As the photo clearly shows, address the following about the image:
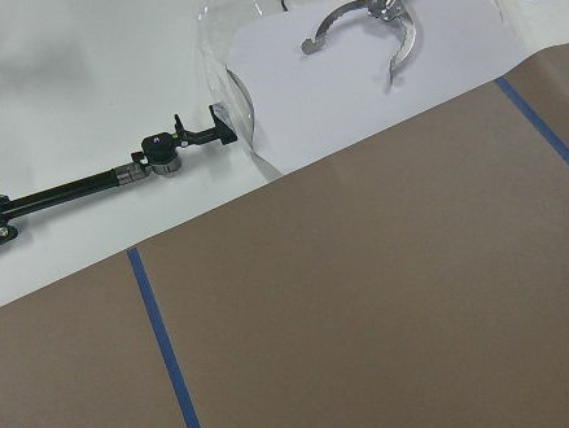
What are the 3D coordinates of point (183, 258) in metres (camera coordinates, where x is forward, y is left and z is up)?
(0.560, 0.093, -0.042)

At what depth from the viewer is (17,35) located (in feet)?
3.010

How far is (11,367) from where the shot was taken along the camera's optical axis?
52.9 cm

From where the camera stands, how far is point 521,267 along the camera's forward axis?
0.502 metres

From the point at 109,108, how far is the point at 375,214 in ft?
1.420

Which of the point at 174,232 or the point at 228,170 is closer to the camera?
the point at 174,232

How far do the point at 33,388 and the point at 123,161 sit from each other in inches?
12.85

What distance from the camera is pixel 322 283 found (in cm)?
52.4

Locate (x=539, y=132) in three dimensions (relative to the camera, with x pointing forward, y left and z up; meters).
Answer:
(0.568, -0.242, 0.077)

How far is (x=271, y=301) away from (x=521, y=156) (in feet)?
0.880

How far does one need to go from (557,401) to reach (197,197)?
44.0cm

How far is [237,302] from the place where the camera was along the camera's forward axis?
0.528m

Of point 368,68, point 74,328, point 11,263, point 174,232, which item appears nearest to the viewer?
point 74,328

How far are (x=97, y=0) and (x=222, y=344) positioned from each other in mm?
644

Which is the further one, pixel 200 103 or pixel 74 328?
pixel 200 103

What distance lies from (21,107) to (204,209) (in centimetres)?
32.9

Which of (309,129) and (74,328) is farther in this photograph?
(309,129)

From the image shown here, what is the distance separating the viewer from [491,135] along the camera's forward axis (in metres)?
0.575

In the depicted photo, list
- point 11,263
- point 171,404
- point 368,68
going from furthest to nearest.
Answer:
point 368,68 → point 11,263 → point 171,404

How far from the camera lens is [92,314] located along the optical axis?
0.544 m

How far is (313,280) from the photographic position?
52.7 centimetres

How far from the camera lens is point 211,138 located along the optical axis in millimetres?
717

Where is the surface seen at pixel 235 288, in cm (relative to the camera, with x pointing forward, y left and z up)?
(53.5, 4.4, -6.6)
